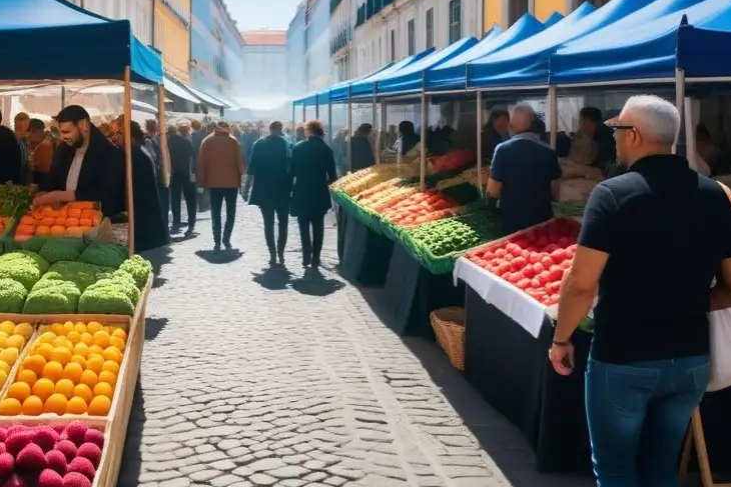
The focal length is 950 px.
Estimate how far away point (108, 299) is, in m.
6.07
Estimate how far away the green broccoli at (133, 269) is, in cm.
712.5
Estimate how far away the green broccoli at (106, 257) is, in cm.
714.1
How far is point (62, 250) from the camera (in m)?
7.07
